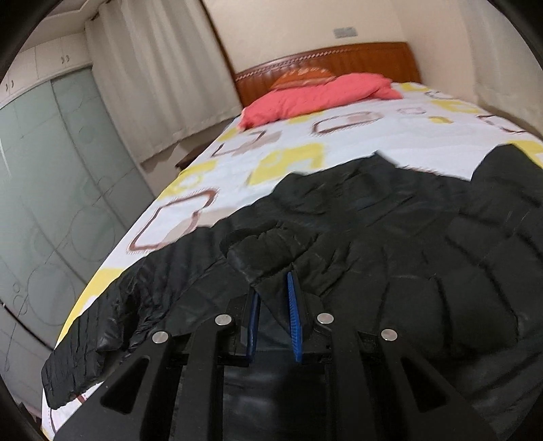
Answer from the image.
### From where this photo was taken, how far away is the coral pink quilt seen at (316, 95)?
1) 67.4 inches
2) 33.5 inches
2

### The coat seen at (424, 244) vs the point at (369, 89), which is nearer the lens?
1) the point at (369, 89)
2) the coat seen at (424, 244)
2

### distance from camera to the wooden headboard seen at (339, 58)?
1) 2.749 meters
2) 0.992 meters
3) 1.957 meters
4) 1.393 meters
2

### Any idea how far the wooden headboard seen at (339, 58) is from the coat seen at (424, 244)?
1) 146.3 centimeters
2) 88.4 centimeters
1

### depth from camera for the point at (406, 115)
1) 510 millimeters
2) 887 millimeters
1

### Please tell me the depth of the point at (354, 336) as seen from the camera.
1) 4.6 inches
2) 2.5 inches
2

